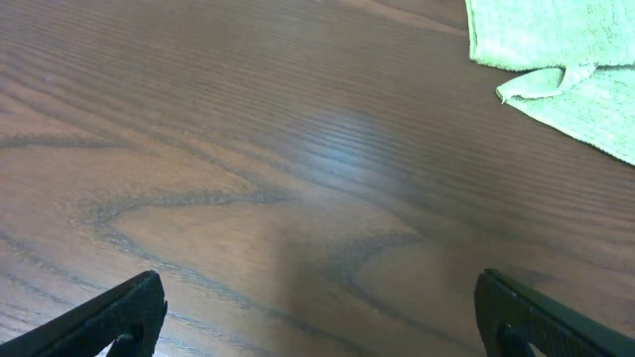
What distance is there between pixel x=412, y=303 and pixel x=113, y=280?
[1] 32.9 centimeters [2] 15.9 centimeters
[2]
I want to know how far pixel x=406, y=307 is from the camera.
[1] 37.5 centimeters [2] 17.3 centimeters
[2]
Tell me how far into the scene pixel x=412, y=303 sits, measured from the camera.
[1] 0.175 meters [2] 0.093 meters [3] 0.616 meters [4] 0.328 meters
[1]
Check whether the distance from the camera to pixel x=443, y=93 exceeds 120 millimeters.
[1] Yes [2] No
[1]
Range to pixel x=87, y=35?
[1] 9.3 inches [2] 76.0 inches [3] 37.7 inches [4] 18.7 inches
[1]
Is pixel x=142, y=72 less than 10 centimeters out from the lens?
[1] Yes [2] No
[2]
